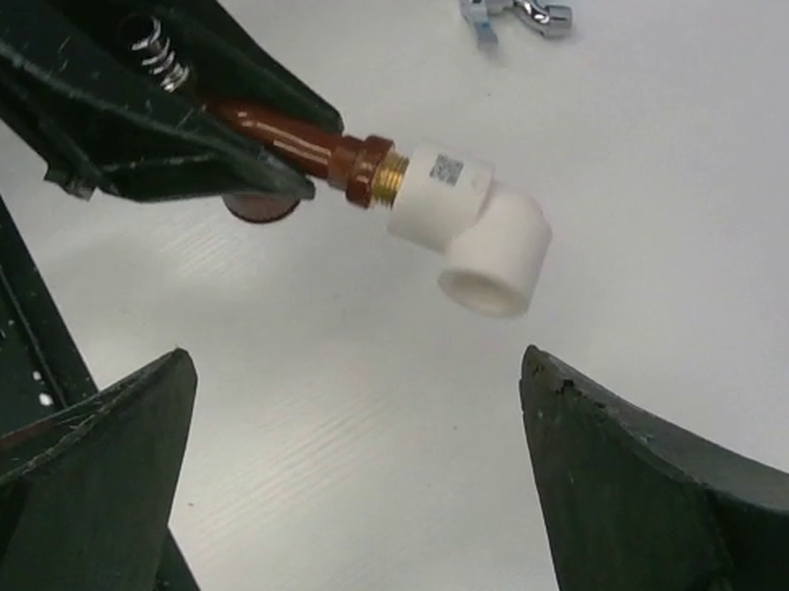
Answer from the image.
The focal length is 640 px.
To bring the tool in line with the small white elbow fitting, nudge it right.
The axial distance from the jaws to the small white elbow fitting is 7 centimetres.
